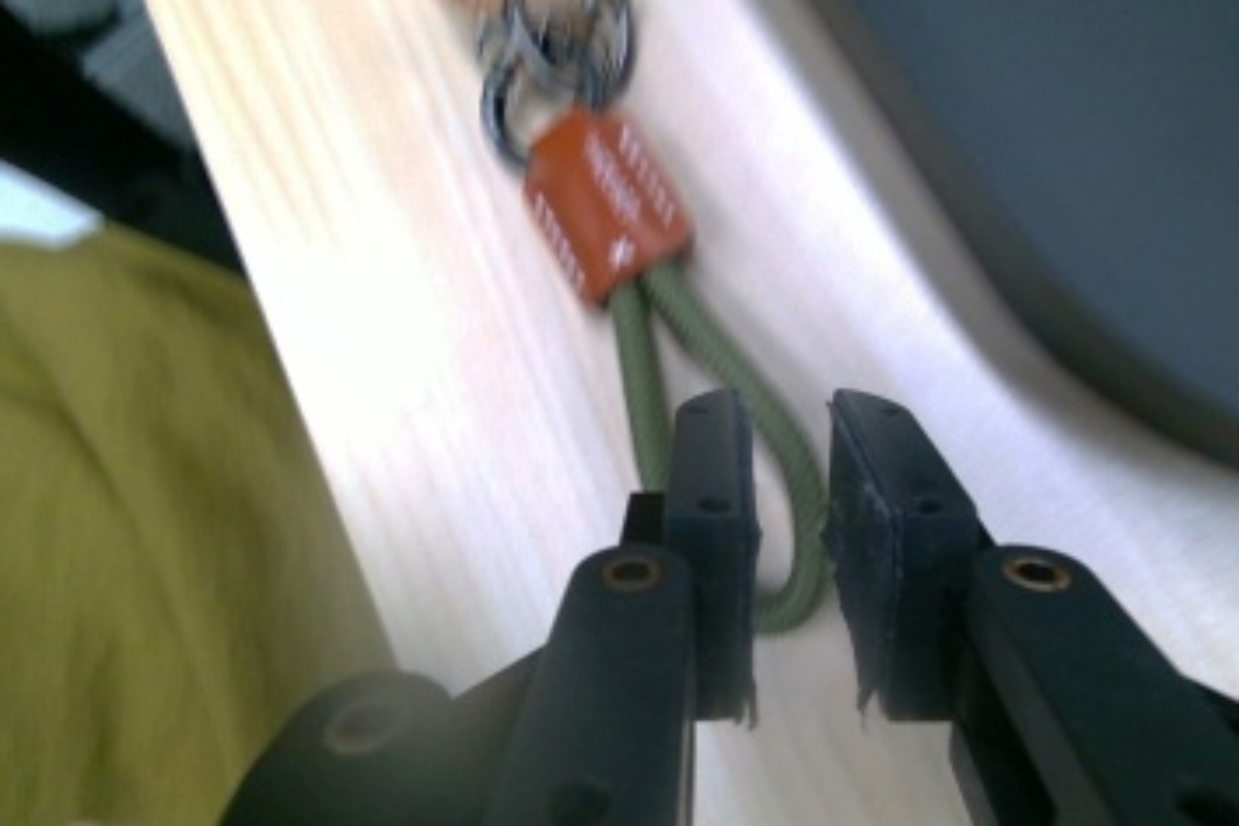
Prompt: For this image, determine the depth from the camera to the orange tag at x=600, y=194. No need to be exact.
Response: It's 14 cm away.

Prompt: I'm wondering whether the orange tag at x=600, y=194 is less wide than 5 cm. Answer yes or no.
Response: Yes

